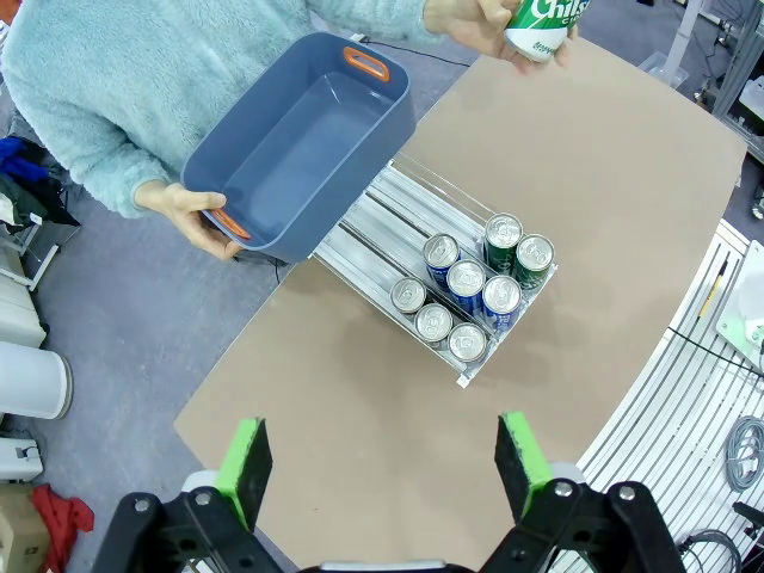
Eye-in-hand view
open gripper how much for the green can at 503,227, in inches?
Roughly 1.7 inches.
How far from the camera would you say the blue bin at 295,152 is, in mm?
Somewhere near 594 millimetres.
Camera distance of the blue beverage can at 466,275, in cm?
Estimated at 56.2 centimetres.
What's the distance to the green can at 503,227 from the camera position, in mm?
About 568 millimetres from the camera.
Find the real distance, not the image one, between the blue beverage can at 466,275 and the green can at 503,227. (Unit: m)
It comes to 0.085 metres.
